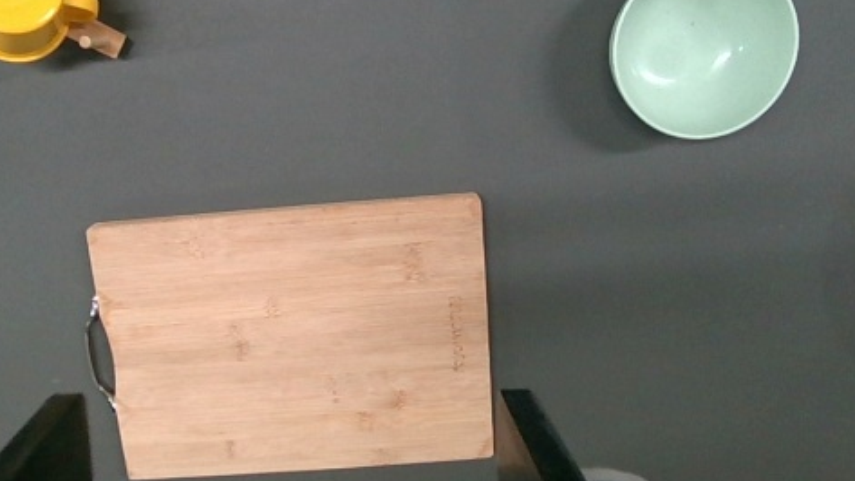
To line up on the yellow cup, the camera view shows the gripper should go up.
Centering the tool tip on the cutting board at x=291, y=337 calls for a sideways translation of 0.03 metres to the left.
I need to move sideways to line up with the yellow cup, and the move is 0.20 metres to the left.
To be level with the yellow cup, the gripper must still advance 0.32 metres.
Projected onto the approach axis, the distance from the fingertips to the cutting board comes to 0.43 metres.
